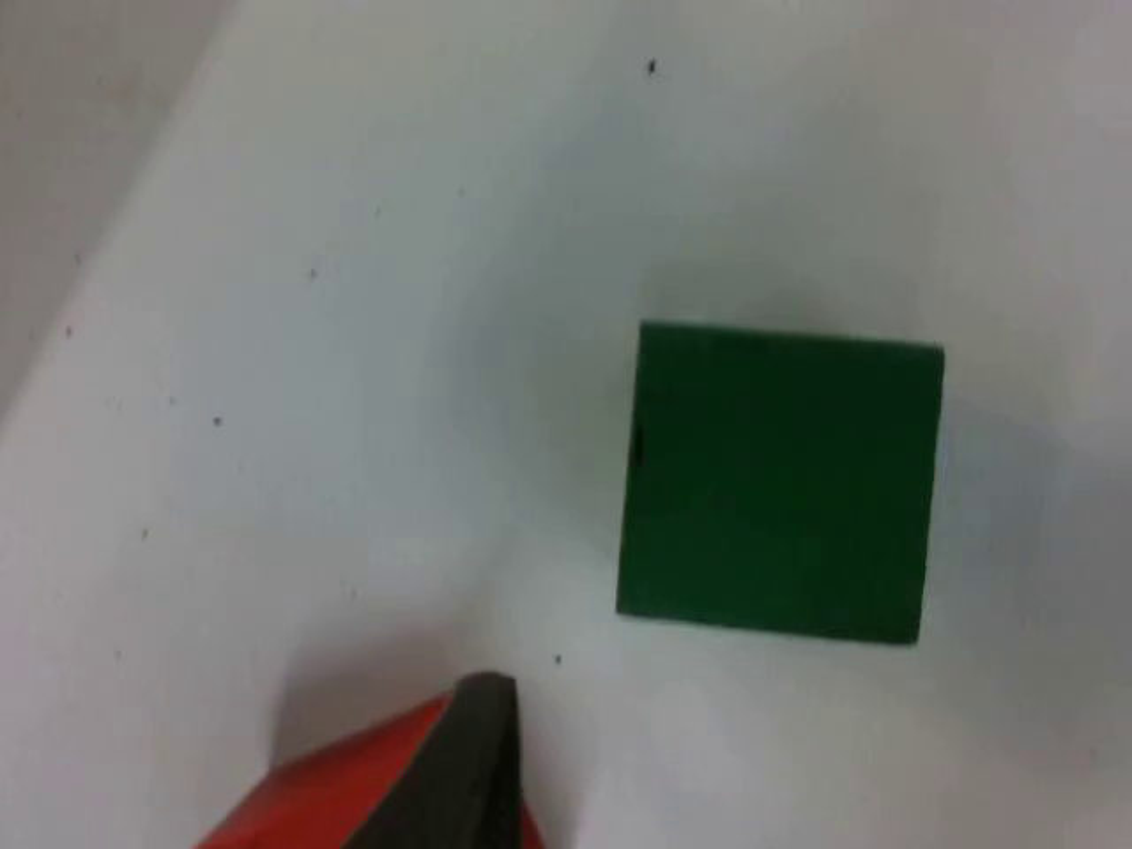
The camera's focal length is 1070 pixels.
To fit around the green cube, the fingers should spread 2 inches.
